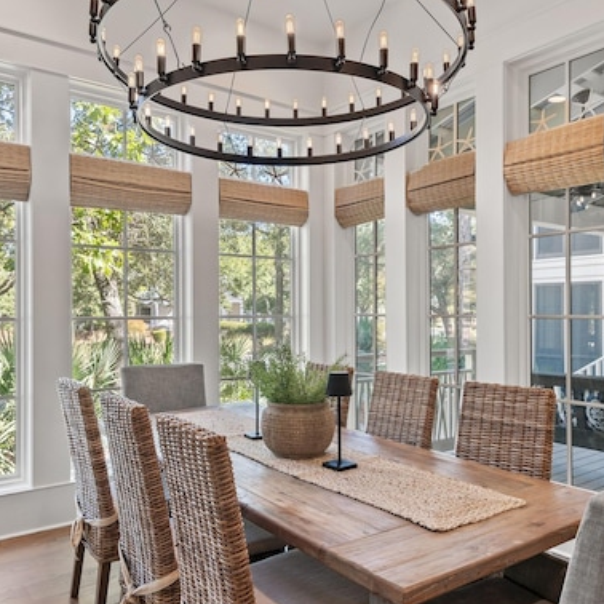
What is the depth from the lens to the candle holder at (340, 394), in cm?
214.1
